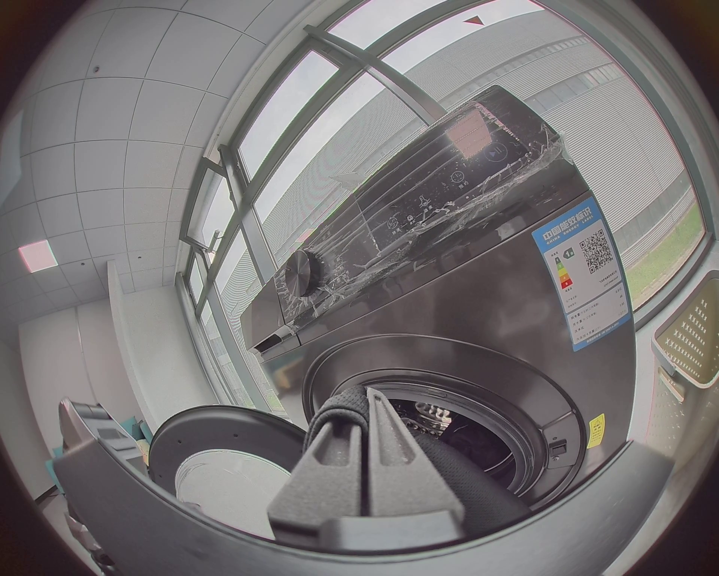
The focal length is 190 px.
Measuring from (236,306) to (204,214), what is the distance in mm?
1259

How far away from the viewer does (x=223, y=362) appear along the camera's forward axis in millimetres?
2363

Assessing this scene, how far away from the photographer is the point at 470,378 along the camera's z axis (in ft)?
0.549

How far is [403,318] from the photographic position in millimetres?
188

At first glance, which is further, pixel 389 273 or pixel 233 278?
pixel 233 278

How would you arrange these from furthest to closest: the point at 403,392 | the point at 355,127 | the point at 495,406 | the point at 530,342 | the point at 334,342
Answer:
the point at 355,127 → the point at 334,342 → the point at 403,392 → the point at 495,406 → the point at 530,342

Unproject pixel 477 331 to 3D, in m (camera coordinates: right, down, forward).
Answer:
(0.103, 0.038, 0.153)

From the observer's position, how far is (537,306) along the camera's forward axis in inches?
4.77

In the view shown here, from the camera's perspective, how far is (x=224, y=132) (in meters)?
1.331

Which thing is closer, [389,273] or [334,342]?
[389,273]

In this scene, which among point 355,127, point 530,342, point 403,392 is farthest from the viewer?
point 355,127

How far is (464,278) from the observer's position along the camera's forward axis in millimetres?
151

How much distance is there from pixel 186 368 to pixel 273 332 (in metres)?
3.621

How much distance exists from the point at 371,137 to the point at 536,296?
1.169 meters

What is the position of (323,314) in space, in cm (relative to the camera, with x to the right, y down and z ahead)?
(-4.5, 3.3, 24.0)

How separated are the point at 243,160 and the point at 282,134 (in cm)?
59.4

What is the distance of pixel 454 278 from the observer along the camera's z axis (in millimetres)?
155

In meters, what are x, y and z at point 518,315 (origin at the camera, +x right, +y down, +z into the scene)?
(0.130, 0.023, 0.131)

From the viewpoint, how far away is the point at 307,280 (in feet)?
0.761

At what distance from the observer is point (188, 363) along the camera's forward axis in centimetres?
243.7

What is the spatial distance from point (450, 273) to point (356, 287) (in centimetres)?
9.4

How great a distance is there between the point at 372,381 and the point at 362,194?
0.733 feet

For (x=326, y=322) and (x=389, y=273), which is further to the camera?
(x=326, y=322)
